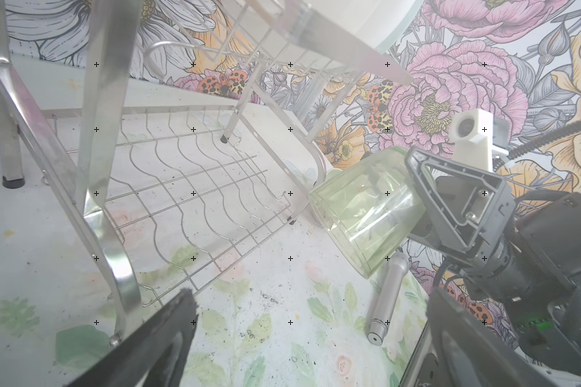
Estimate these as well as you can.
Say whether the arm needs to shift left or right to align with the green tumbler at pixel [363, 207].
Right

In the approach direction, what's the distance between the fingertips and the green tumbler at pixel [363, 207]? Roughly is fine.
About 9 cm

